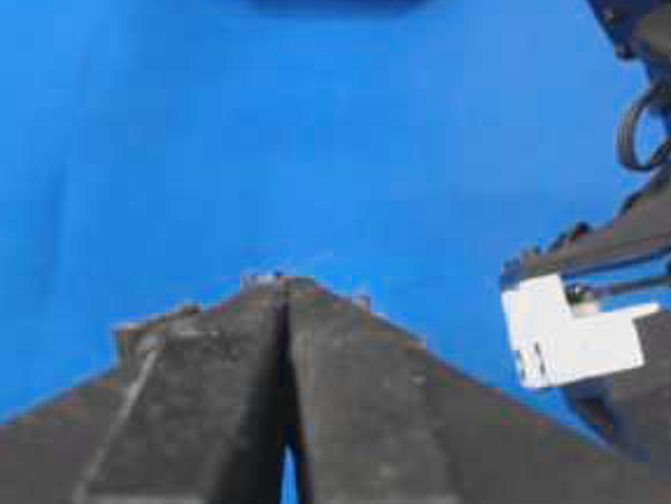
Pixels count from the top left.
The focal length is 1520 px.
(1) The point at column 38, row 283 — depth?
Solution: about 57.2 centimeters
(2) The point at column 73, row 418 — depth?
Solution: about 9.9 centimeters
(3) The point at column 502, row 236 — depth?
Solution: about 59.5 centimeters
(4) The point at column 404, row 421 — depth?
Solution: about 9.8 centimeters
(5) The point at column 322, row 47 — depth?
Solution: about 71.0 centimeters
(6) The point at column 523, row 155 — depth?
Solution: about 64.0 centimeters
